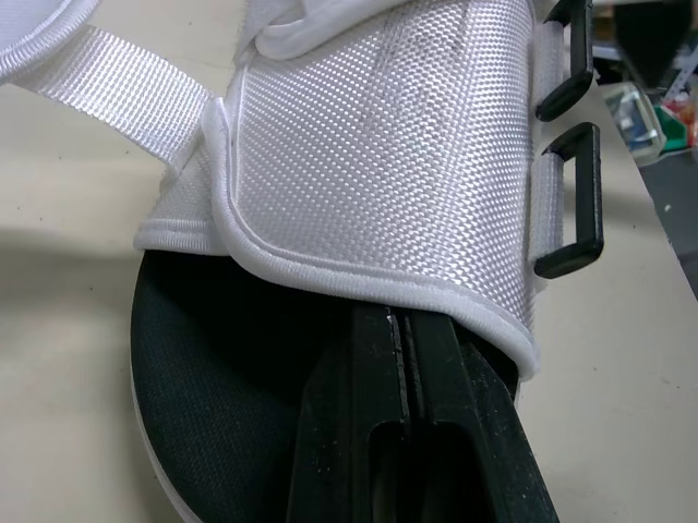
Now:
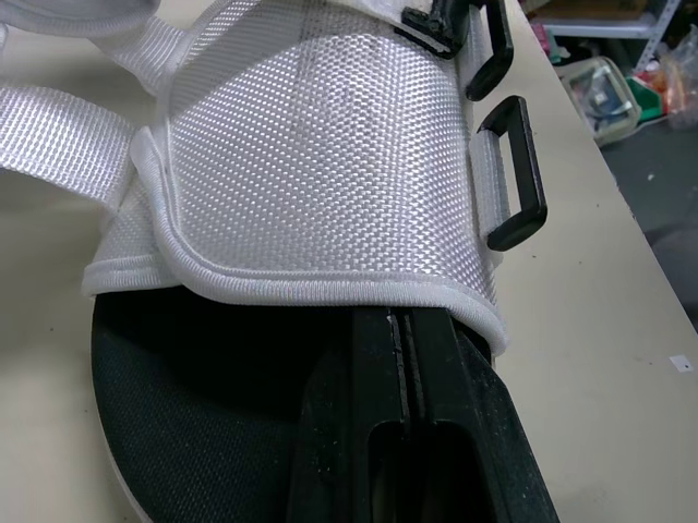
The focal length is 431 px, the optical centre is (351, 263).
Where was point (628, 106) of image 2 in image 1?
[653, 134]
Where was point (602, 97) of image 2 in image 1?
[628, 122]
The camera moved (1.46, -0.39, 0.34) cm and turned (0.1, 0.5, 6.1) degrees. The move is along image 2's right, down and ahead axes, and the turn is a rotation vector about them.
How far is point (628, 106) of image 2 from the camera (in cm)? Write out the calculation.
Same point in image 1: (653, 134)
Lens distortion: small
With the camera's turn undone = (653, 134) rotated by (-0.1, -0.5, -6.1) degrees = (632, 105)
Shift in x = 632 - 628 = 4 px, too small to triangulate
Estimated depth ≈ 124.1 cm
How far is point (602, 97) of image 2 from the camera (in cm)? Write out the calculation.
Same point in image 1: (628, 122)
Lens distortion: small
With the camera's turn undone = (628, 122) rotated by (-0.1, -0.5, -6.1) degrees = (606, 95)
Shift in x = 606 - 602 = 4 px, too small to triangulate
Estimated depth ≈ 126.0 cm
